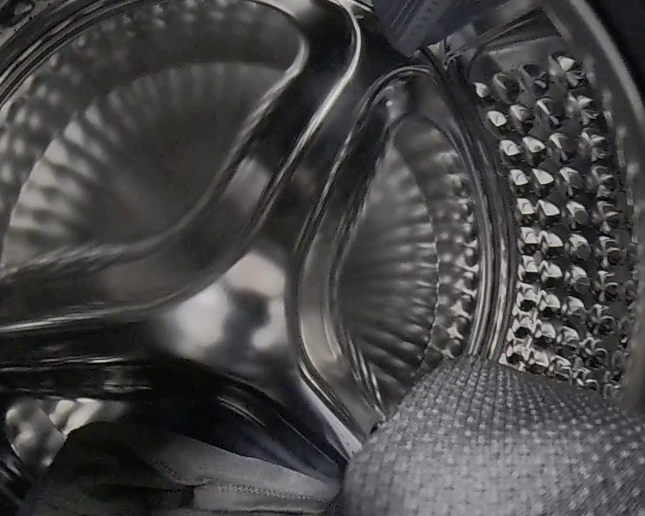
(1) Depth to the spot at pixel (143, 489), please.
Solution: about 16.1 centimetres
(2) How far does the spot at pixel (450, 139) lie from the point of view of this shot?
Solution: about 32.9 centimetres
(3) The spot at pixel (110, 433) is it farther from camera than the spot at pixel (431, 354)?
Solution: no
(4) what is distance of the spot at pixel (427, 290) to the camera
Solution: about 36.1 centimetres
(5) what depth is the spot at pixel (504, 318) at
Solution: about 33.5 centimetres
